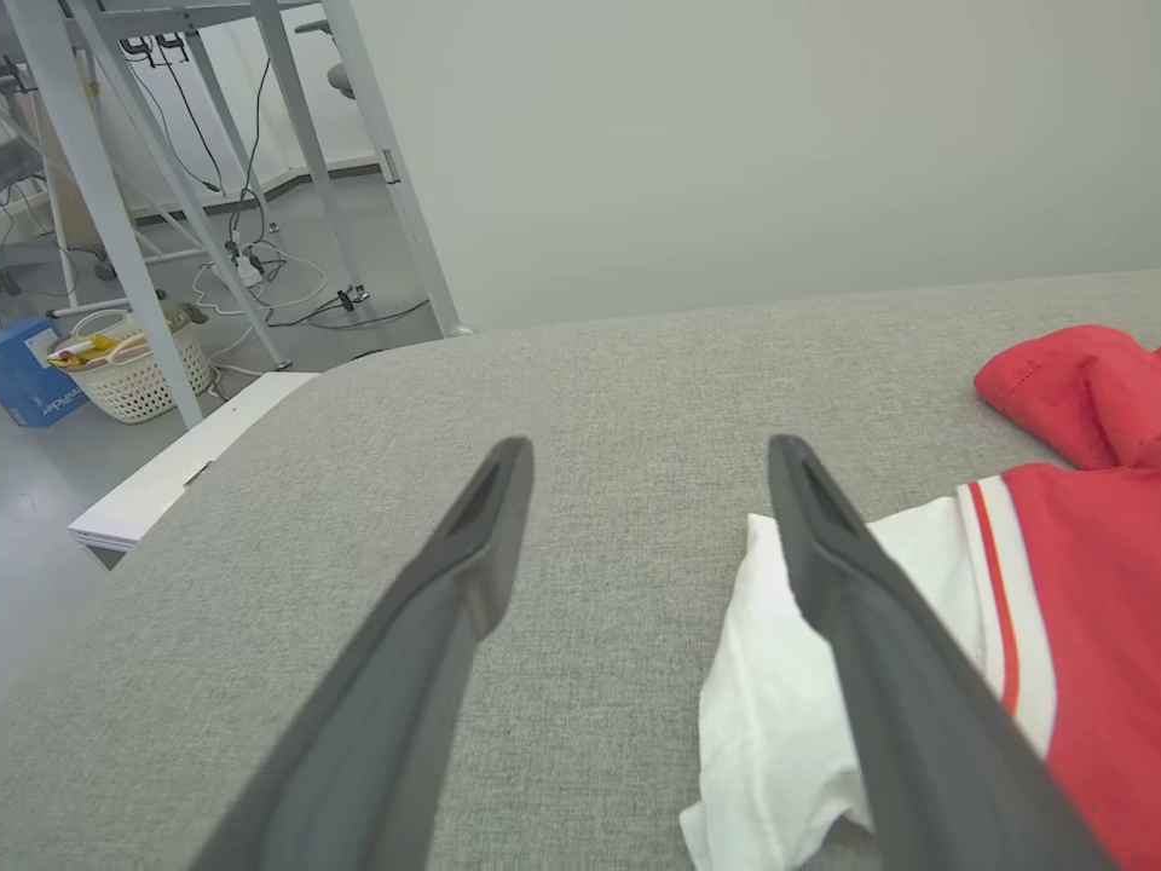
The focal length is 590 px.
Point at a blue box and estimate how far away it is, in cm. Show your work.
Position in the image: (17, 374)
Opposite edges: (4, 327), (50, 424)
Span in the image = sqrt((50 - 4)^2 + (424 - 327)^2) = 107 px
Real span ≈ 21.9 cm
Distance = focal length * real span / span in the image = 590 * 21.9 / 107 = 120.8 cm
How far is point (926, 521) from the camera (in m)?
0.22
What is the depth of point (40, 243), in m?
2.16
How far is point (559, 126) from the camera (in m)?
0.58
